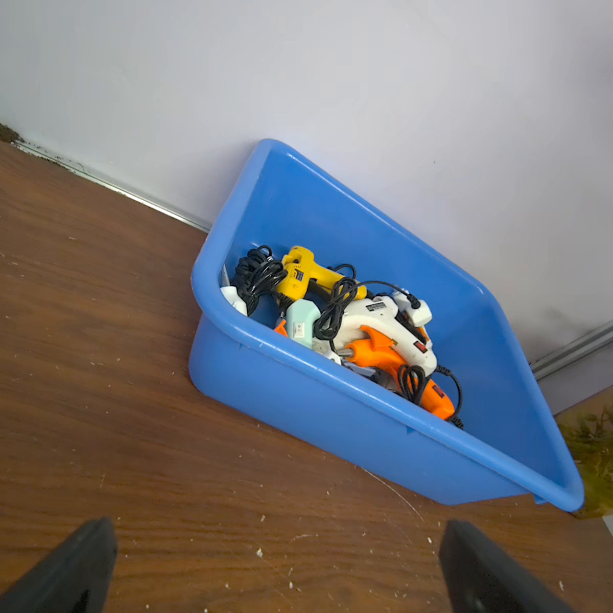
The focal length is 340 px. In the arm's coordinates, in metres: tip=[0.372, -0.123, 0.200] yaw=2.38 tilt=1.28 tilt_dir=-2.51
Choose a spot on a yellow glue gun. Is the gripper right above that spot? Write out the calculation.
Yellow glue gun: pixel (302, 269)
Spot straight below the gripper: (123, 610)
Offset right in the image ≈ 0.104 m
Offset up in the image ≈ 0.298 m
Image right, in the arm's axes = (cos(yaw), sin(yaw)) = (cos(2.38), sin(2.38)) = (-0.724, 0.690)
Image up, in the arm's axes = (-sin(yaw), cos(yaw)) = (-0.690, -0.724)
Move = offset right × image right + offset up × image up = 0.104 × (-0.724, 0.690) + 0.298 × (-0.690, -0.724) = (-0.281, -0.144) m
Target = tip + move = (0.372, -0.123) + (-0.281, -0.144) = (0.091, -0.267) m
Length of the move = √((-0.281)² + (-0.144)²) = 0.316 m
Lined up (within 0.02 m)? 0.316 ≥ 0.02, so no
